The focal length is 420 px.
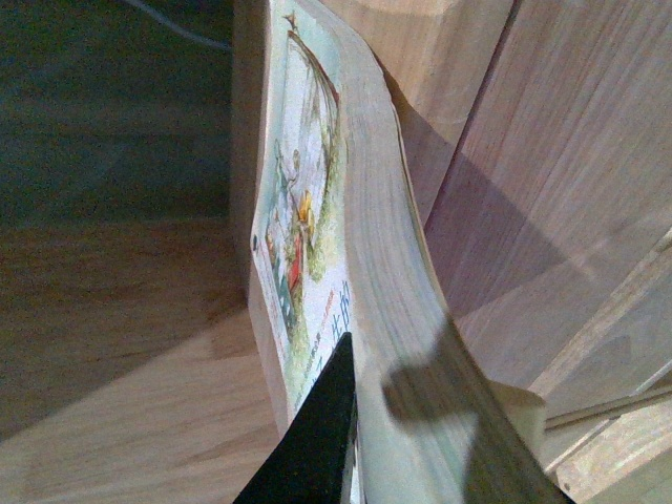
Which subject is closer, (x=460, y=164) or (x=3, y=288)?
(x=460, y=164)

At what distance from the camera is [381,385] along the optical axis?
0.235 ft

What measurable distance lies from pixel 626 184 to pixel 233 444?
271 mm

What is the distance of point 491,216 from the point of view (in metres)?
0.137

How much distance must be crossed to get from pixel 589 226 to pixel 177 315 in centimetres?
31.6

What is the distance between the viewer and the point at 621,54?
11.0 cm

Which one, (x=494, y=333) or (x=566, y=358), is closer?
(x=494, y=333)

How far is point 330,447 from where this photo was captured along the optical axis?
0.064 m

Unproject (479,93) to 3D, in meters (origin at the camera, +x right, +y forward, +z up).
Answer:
(0.036, 0.104, 0.041)

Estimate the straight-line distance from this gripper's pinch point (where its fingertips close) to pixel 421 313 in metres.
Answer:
0.031

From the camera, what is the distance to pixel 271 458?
62 millimetres

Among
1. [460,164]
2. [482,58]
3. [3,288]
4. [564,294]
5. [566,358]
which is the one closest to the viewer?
[482,58]

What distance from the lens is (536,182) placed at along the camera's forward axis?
0.133 m

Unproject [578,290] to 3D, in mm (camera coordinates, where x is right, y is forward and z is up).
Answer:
(113, 193, -16)

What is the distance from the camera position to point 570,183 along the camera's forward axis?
0.139 m

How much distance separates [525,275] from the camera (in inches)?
6.65

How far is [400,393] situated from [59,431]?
29.4cm

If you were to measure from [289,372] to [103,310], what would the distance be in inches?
9.79

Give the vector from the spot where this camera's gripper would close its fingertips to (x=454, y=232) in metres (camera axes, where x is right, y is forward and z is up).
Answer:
(0.030, 0.035, 0.030)

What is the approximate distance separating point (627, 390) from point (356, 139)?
15.51 inches

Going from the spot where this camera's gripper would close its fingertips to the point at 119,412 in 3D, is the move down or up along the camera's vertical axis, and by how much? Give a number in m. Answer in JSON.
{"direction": "down", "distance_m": 0.086}

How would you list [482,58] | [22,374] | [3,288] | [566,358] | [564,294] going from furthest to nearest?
[3,288] > [22,374] > [566,358] > [564,294] > [482,58]

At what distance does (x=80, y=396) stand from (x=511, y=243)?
0.301 meters

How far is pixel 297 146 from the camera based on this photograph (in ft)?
0.466

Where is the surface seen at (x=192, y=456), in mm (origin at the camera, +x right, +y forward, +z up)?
(-95, 275, -132)

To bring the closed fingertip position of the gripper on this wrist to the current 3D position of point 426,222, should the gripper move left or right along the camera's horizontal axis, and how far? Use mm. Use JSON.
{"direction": "right", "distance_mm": 20}

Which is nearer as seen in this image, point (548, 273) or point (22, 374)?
point (548, 273)
